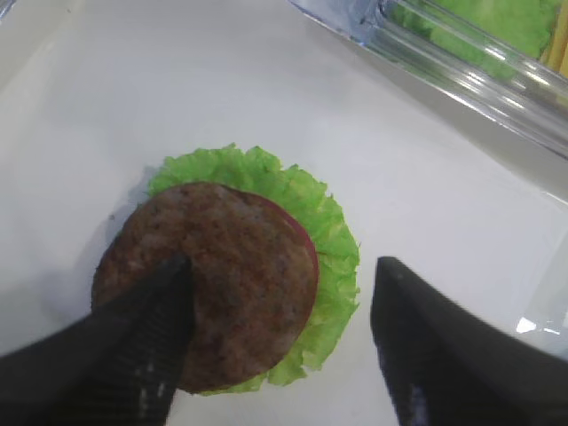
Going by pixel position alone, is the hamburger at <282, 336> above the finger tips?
No
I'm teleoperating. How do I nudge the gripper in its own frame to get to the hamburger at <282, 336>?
Left 0.1 cm, down 5.5 cm, forward 4.7 cm
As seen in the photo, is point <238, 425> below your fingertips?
Yes
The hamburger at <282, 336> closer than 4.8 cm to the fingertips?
No
